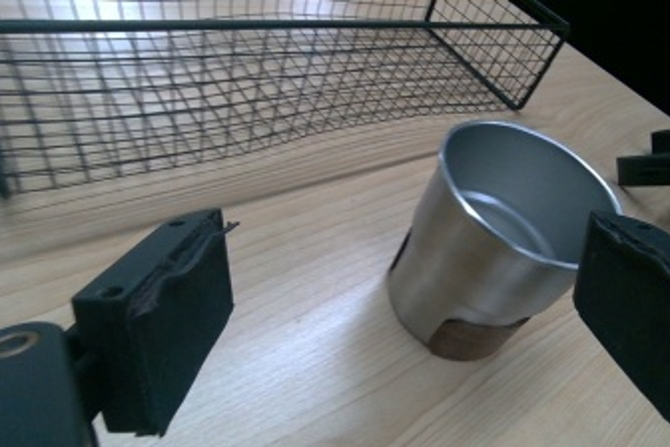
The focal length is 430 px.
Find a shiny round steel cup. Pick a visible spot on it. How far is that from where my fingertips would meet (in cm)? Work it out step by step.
Where the fingertips would meet: at (415, 247), depth ≈ 11.2 cm
Shiny round steel cup: at (497, 234), depth ≈ 14.0 cm
Ahead = object depth − fingertip depth = 14.0 − 11.2 = 2.8 cm
Right of the fingertips ≈ 2.9 cm
Down from the fingertips ≈ -0.4 cm
Distance = √(ahead² + right² + down²) = √(2.8² + 2.9² + (-0.4)²) = 4.1 cm
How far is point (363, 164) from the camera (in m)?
0.278
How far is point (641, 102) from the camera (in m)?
0.487
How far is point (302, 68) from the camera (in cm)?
32.8
